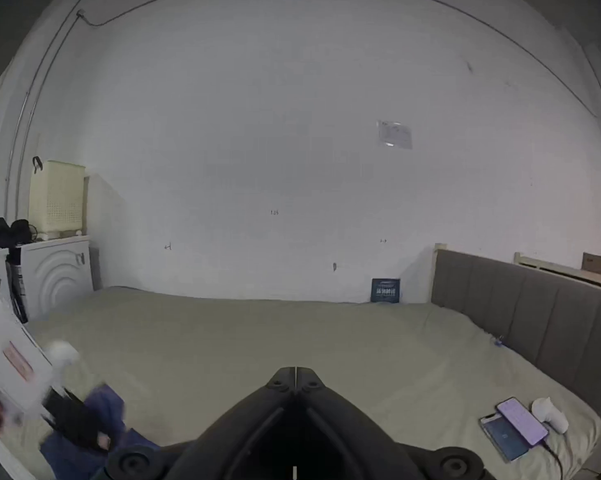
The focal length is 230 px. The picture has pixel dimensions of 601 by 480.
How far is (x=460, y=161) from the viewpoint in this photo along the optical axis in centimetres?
122.2

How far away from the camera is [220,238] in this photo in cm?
124.0

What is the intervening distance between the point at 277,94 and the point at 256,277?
42.25 inches

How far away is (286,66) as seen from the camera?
1.200 metres

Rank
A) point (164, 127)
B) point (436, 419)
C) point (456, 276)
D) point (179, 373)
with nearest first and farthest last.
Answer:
point (436, 419), point (179, 373), point (456, 276), point (164, 127)

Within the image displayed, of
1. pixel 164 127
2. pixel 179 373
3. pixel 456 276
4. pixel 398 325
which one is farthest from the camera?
pixel 164 127

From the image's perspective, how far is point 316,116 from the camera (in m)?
1.217

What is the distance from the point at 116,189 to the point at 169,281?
2.428ft

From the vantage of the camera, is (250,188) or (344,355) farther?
(250,188)

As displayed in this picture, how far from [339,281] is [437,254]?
589 millimetres

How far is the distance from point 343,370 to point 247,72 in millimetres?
1610

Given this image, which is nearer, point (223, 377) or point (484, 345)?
point (223, 377)

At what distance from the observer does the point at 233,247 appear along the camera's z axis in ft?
4.071

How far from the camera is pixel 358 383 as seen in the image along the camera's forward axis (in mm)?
494

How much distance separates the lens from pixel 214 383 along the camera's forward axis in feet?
1.519

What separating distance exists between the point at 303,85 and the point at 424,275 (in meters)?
1.322

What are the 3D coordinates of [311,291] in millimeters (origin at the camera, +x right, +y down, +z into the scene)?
(61, 283, 1250)

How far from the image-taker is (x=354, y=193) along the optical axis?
1236 mm

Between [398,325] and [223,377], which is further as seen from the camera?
[398,325]

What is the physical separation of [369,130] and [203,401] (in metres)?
1.418

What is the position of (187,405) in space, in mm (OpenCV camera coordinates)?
(-243, 344, 370)

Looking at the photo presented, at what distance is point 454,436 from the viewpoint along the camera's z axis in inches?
10.98

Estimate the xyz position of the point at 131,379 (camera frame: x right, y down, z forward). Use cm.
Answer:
(-42.7, 33.4, 40.8)
